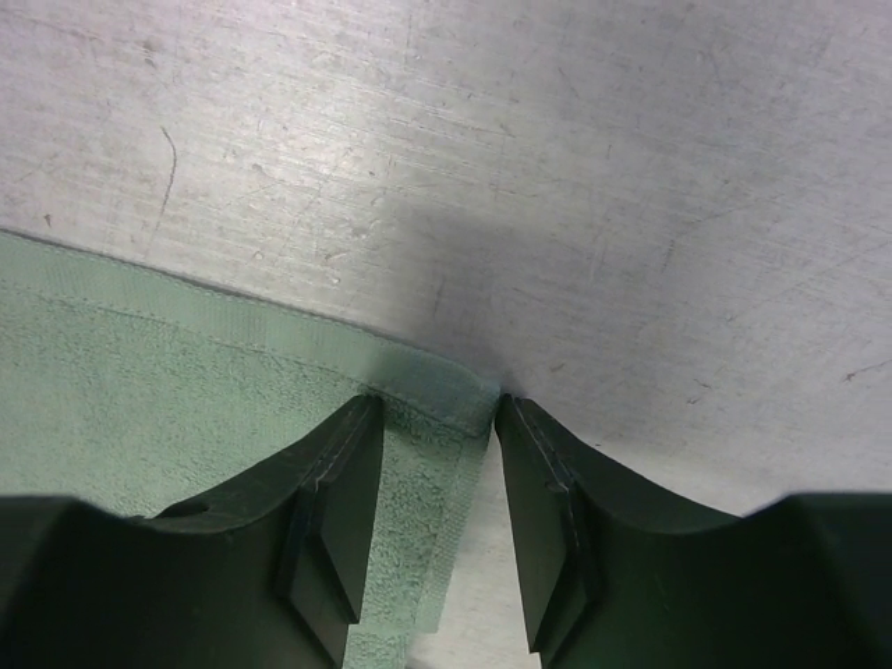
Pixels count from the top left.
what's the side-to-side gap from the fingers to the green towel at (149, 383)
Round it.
8 cm to the left
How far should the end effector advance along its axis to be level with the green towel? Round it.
1 cm
